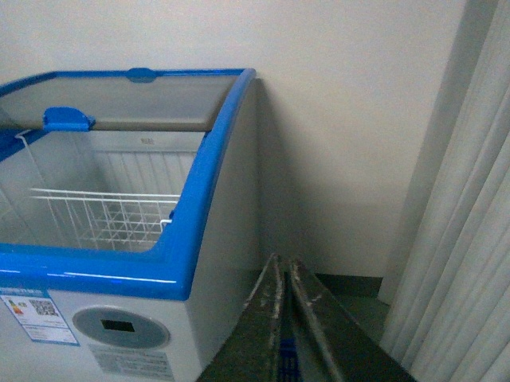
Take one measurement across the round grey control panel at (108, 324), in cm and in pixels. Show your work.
Physical size ~ 10.7 cm
Opposite edges: (73, 316), (167, 340)
Size in the image = sqrt((167 - 73)**2 + (340 - 316)**2) = 97 px
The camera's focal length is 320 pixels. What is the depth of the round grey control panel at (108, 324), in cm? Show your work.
Distance = focal length * physical size / size in the image = 320 * 10.7 / 97 = 35.3 cm
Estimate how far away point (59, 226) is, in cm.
72.0
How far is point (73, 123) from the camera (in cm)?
52.3
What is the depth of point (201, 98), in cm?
60.9
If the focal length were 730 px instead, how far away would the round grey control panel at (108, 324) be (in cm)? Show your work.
Distance = focal length * physical size / size in the image = 730 * 10.7 / 97 = 80.5 cm
